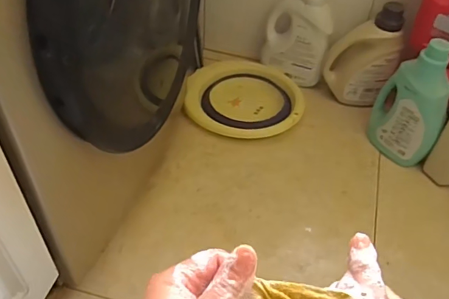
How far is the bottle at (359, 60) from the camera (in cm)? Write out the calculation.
Opposite edges: (400, 2), (336, 99)
True size ≈ 30.4 cm
Size in pixels = √((400 - 336)² + (99 - 2)²) = 116 px
Focal length ≈ 440 px
Distance = focal length · true size / size in pixels = 440 · 30.4 / 116 = 115.3 cm
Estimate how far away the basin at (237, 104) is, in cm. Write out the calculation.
Opposite edges: (185, 88), (304, 112)
True size ≈ 31.8 cm
Size in pixels = √((304 - 185)² + (112 - 88)²) = 121 px
Distance = focal length · true size / size in pixels = 440 · 31.8 / 121 = 115.6 cm
